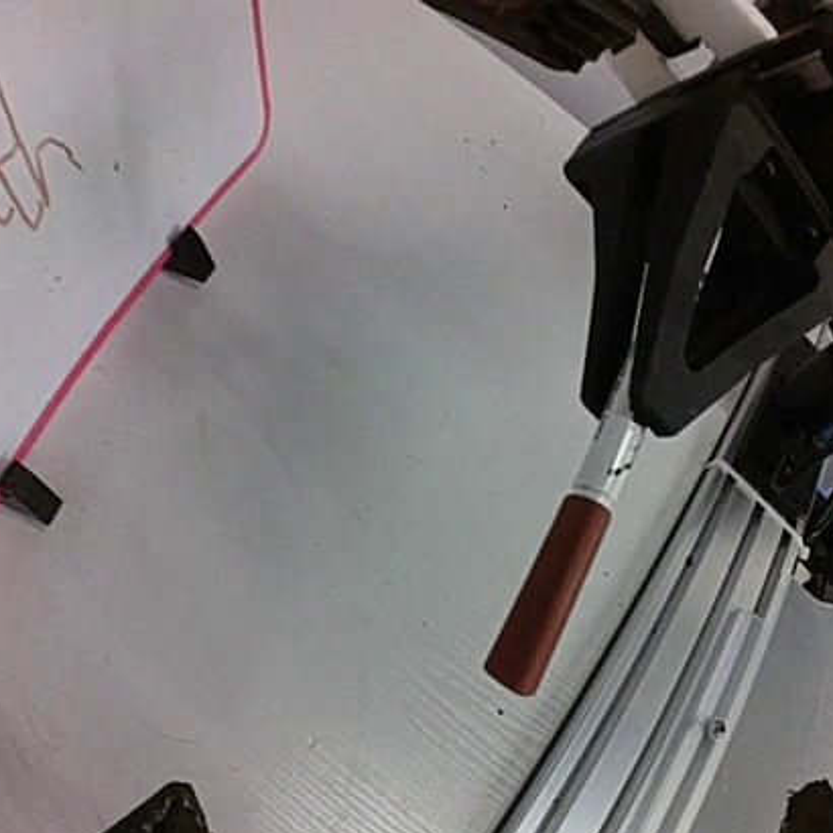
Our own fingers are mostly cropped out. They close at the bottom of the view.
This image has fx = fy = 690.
Operator: How far left or right, up or down, and forward or back must the fingertips move to reach the whiteboard at [57, 133]? Answer in centimetres. Answer in JSON. Positive means right and up and forward.
Robot: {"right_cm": -16.4, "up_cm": 11.6, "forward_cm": 16.8}
